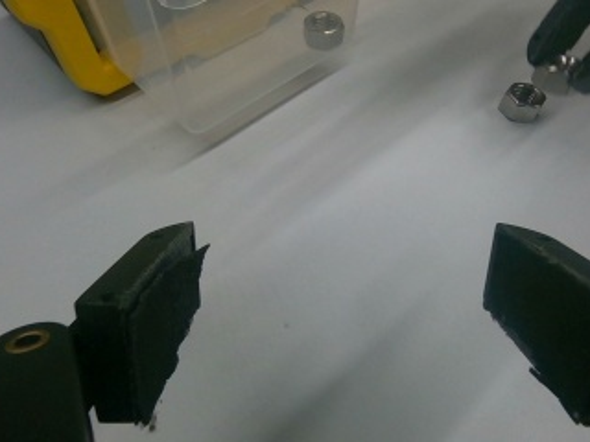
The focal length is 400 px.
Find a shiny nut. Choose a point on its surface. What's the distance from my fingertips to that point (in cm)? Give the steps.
Where the fingertips would meet: pixel (344, 244), depth ≈ 11.2 cm
Shiny nut: pixel (550, 78), depth ≈ 20.5 cm
Ahead = object depth - fingertip depth = 20.5 - 11.2 = 9.3 cm
Right of the fingertips ≈ 11.6 cm
Down from the fingertips ≈ -8.0 cm
Distance = √(ahead² + right² + down²) = √(9.3² + 11.6² + (-8.0)²) = 16.9 cm
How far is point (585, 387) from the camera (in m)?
0.07
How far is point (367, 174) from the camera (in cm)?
20.8
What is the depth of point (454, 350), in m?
0.16
